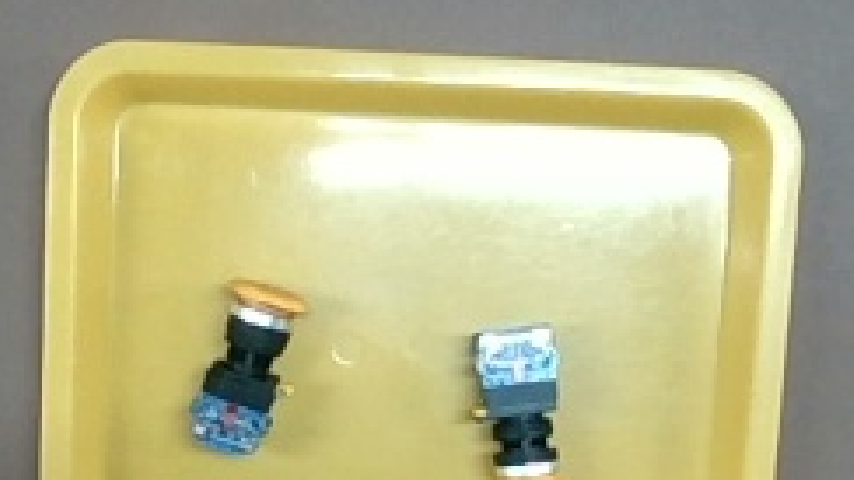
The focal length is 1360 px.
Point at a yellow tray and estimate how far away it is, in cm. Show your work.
Location: (446, 197)
Edge pixels: (48, 328), (782, 369)
Size in the image = sqrt((782 - 48)**2 + (369 - 328)**2) = 735 px
Real size ~ 33.1 cm
Depth = focal length * real size / size in the image = 1360 * 33.1 / 735 = 61.2 cm
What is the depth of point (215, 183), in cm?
62.7
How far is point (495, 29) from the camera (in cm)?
61.5
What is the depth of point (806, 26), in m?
0.611
